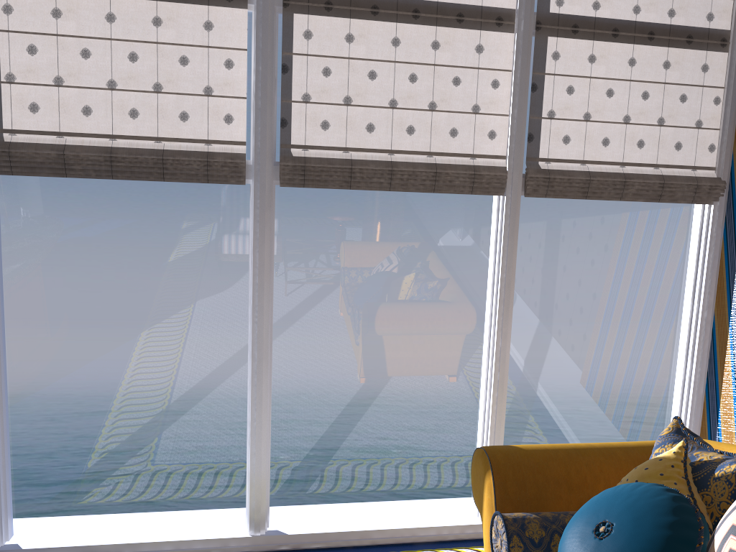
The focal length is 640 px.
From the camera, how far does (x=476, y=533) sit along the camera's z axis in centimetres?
410

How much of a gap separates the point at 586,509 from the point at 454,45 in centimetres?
273

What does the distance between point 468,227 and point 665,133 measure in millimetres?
23506

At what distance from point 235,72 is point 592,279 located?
84.4 ft

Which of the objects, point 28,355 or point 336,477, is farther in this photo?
point 336,477

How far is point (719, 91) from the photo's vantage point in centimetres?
405

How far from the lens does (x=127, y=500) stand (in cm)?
2324

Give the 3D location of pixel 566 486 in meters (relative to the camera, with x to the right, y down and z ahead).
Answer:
(0.71, 0.78, 2.43)

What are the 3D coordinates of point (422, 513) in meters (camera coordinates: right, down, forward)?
(0.60, 3.41, 9.43)

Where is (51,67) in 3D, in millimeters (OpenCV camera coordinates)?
(-1744, -1134, 3366)

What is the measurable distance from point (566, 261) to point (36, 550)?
84.5 feet

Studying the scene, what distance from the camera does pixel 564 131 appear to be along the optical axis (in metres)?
3.91

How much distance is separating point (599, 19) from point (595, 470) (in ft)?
8.98

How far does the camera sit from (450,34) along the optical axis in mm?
3704

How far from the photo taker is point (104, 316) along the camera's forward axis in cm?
2280

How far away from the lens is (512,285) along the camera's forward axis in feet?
13.0

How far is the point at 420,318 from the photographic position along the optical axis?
86.6 feet

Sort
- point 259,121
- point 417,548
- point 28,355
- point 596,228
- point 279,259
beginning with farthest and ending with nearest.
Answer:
1. point 596,228
2. point 279,259
3. point 28,355
4. point 417,548
5. point 259,121

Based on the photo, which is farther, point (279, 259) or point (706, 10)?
point (279, 259)

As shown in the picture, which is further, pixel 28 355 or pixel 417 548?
pixel 28 355

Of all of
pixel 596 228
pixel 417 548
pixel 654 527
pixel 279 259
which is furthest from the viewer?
pixel 596 228

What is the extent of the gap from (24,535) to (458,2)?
5023 millimetres

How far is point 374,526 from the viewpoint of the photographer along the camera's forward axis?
13.4 ft
